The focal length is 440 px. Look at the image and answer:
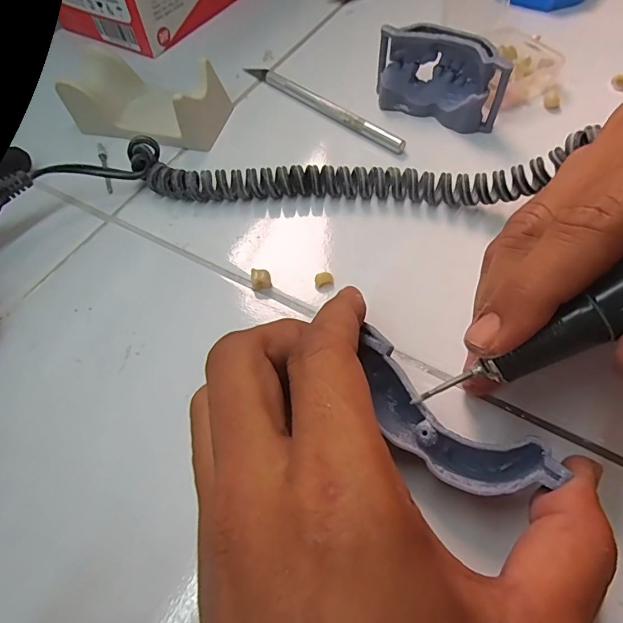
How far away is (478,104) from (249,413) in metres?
0.23

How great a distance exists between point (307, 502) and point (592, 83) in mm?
329

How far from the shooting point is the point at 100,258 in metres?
0.23

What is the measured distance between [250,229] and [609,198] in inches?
6.44

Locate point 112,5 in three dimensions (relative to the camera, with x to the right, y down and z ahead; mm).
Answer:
(-138, -212, 304)

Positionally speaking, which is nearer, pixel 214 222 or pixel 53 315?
pixel 53 315

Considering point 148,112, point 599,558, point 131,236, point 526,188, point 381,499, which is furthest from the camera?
point 148,112

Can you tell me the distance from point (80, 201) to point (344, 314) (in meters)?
0.19

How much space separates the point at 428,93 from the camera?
10.64 inches

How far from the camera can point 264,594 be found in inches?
3.70

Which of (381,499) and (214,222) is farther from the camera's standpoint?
(214,222)

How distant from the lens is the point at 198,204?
0.807ft

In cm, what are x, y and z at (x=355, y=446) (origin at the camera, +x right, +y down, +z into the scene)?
(1.0, 3.2, 10.4)

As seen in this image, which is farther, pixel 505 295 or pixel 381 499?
pixel 505 295

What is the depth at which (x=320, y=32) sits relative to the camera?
34.4 cm

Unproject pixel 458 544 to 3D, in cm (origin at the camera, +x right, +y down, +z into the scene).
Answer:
(5.1, 8.1, 15.2)

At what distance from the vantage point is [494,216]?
0.23 meters

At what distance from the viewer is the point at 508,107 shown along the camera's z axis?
277mm

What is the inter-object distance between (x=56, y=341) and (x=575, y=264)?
0.693ft

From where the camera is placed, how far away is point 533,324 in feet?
0.42

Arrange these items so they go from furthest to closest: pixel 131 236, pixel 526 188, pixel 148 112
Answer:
pixel 148 112 > pixel 131 236 > pixel 526 188

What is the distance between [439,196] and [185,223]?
13.8cm

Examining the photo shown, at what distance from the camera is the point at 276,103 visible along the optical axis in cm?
29.8
